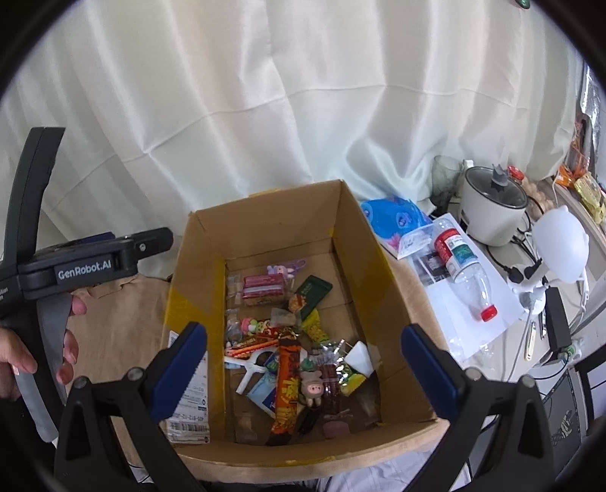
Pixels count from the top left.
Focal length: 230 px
Can you tell how far the dark green packet near (x=312, y=292) is from the camera (mm)? Roughly is fine. Leave out the unit.
=> 392
Estimate the distance from the camera to the red packet near (x=263, y=288). I need it in mm. Roughly is fine. Leave out the unit.
=> 375
distance from camera to the white curtain near (x=303, y=95) (mm)? Roughly is fine. Leave out the unit.
=> 296
closer to camera: the open cardboard box near (x=265, y=227) or the orange snack bar near (x=286, y=390)?
=> orange snack bar
How much distance separates the camera from the white rice cooker near (x=492, y=204) (mm)? Roughly is fine. Leave out the unit.
=> 339
